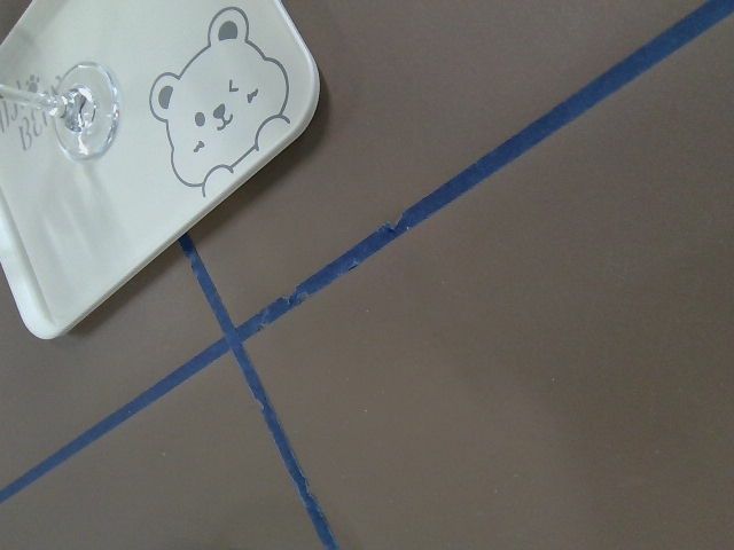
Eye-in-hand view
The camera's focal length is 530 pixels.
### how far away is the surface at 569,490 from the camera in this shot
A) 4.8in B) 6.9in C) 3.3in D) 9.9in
D)

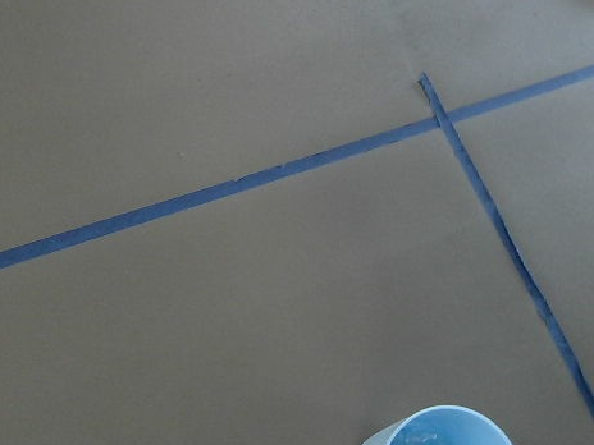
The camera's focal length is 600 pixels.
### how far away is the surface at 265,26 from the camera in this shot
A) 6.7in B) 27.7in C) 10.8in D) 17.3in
D)

